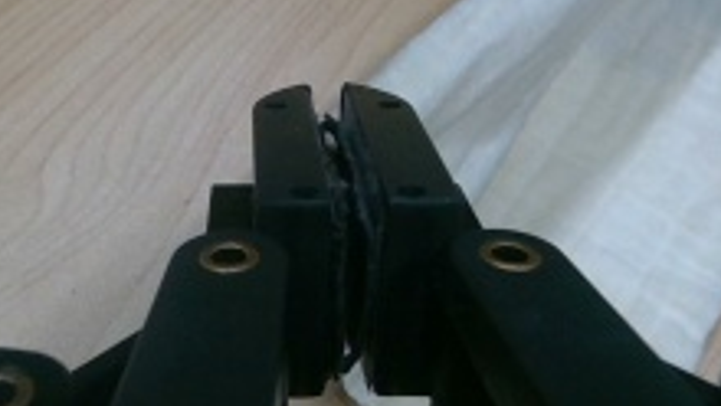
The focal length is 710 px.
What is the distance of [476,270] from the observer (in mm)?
77

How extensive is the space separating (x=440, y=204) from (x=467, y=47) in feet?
0.323

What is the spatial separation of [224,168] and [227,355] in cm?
12.1

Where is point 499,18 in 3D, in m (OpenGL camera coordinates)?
(0.034, 0.046, -0.180)

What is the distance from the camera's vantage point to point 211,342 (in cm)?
6.5

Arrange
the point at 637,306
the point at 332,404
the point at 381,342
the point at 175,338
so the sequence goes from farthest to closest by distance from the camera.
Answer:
the point at 637,306 > the point at 332,404 > the point at 381,342 > the point at 175,338

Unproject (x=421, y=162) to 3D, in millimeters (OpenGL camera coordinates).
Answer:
(8, 5, -95)

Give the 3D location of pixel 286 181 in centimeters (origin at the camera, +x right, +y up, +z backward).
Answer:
(-1.0, 0.3, -9.0)

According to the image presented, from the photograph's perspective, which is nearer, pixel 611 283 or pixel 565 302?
pixel 565 302

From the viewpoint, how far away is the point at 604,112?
205 mm

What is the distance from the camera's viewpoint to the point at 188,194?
17.6cm

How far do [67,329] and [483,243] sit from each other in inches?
4.43

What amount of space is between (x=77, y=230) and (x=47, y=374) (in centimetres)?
11.4

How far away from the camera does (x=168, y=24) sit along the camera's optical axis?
197 mm

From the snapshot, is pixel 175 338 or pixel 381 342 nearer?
pixel 175 338

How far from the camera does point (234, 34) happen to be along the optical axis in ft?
0.651

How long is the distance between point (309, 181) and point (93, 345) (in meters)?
0.092

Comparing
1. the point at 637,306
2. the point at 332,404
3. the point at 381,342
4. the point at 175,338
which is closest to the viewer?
the point at 175,338

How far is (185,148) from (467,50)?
0.075 meters

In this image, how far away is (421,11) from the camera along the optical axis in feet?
0.695

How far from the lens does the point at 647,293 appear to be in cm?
18.3

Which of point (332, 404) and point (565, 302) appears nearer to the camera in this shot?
point (565, 302)

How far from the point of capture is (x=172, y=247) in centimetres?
16.9
